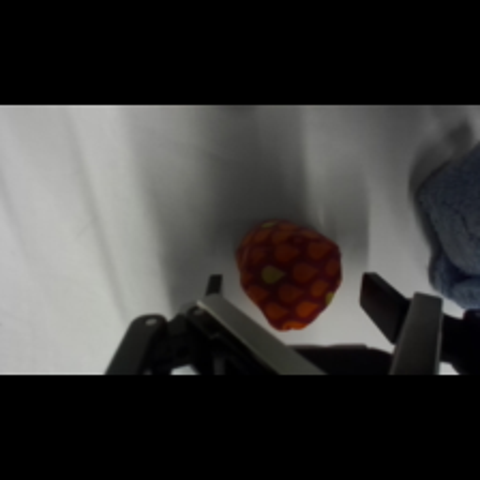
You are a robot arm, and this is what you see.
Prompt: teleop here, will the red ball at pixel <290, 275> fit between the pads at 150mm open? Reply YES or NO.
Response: YES.

